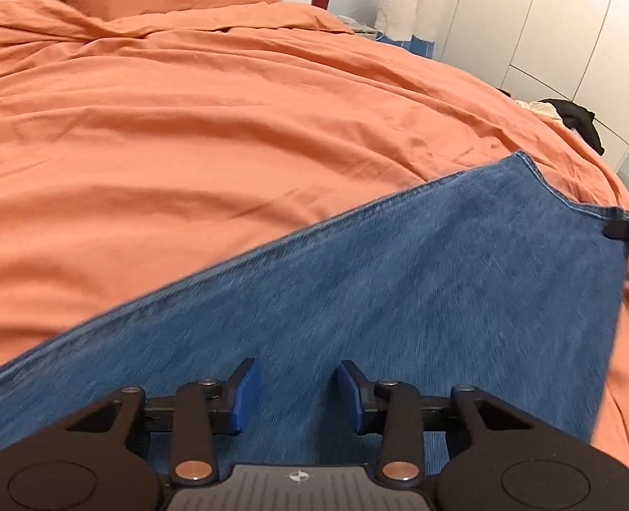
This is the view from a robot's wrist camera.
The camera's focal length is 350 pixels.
Pick the farther one: the surface at 361,21 or the surface at 234,165.

surface at 361,21

Along the viewing direction, how far away is the surface at 116,94? [centimetres] Number only.

30.3

Estimate the distance that separates the surface at 361,21 and the surface at 43,337. [centimetres] Number only.

207.8

what is distance of the surface at 43,337 to the camera
[centimetres] Number only.

13.2

Check which of the surface at 539,84 and the surface at 428,144 is farther from the camera.

surface at 539,84

So how far away from us is the surface at 339,183 in this picture? [centimetres] Number only.

25.1

What is the direct line distance between the surface at 339,183 and the surface at 428,144? [centimetres] Number only.

14.4

What distance is there between the surface at 116,94 and the surface at 234,165? [centimetres] Number only.

19.7

